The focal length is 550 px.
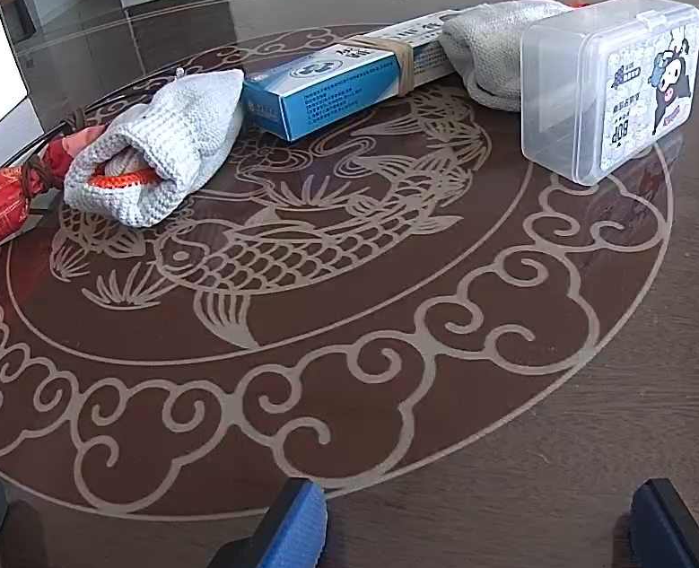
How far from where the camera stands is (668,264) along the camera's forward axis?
0.159 metres

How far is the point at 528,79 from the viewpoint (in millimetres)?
180

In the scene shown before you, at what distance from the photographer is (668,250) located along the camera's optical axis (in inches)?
6.43

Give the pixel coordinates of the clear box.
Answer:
[611,85]

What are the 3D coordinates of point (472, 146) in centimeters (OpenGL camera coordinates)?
(4.9, 5.8, -22.2)

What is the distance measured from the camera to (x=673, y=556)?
74mm

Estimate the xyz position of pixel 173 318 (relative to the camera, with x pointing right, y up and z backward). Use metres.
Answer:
(-0.060, -0.010, -0.180)

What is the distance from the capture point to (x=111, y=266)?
0.208 meters

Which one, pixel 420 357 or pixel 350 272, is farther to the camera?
pixel 350 272

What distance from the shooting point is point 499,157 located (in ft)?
0.699

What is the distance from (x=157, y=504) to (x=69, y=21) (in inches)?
165.83

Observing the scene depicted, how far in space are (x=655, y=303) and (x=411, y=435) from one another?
85 mm

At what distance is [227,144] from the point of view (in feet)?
0.772

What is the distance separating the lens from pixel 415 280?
17.2cm

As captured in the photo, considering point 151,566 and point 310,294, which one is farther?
point 310,294

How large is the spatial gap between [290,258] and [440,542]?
10.9 centimetres

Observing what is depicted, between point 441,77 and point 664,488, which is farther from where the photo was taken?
point 441,77

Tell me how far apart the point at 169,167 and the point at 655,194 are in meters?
0.182
